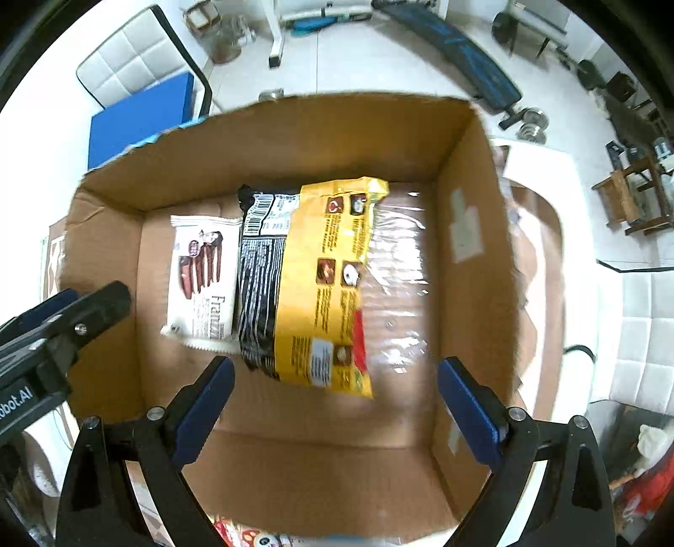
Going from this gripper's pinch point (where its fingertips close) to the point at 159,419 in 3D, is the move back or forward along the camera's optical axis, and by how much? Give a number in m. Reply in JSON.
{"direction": "back", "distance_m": 0.070}

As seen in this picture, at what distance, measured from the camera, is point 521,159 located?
8.25 inches

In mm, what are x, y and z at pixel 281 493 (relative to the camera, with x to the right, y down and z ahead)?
(-40, 155, 145)

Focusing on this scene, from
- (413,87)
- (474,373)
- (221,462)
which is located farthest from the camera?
(413,87)

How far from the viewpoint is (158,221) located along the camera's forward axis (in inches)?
9.22

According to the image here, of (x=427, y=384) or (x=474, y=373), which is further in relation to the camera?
(x=427, y=384)

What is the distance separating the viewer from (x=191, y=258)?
0.675 feet

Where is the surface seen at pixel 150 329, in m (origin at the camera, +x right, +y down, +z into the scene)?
(-0.202, 0.047, 0.230)

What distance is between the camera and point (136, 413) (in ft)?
0.690

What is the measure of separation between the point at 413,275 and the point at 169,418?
0.636ft

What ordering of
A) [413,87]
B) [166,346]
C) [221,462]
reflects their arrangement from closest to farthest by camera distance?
[221,462] < [166,346] < [413,87]

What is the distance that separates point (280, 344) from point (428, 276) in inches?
5.10

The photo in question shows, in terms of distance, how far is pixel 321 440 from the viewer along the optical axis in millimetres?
211

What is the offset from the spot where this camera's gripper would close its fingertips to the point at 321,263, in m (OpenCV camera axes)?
(-0.010, -0.052, 0.052)

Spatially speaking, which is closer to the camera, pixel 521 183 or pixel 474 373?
pixel 474 373

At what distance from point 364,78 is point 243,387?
139.8 centimetres

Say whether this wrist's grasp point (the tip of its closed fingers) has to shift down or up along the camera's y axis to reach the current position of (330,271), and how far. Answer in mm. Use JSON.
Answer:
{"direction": "up", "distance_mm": 47}

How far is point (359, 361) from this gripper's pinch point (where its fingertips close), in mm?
55

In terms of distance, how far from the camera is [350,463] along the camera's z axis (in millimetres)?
182

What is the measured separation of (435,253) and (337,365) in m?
0.121

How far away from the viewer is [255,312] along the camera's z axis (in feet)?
0.628

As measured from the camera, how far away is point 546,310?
0.201 metres

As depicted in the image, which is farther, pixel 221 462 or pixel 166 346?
pixel 166 346

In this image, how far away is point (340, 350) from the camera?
0.584 feet

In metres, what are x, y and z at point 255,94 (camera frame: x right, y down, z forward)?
(-0.431, -1.039, 1.074)

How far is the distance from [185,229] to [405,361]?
22.7cm
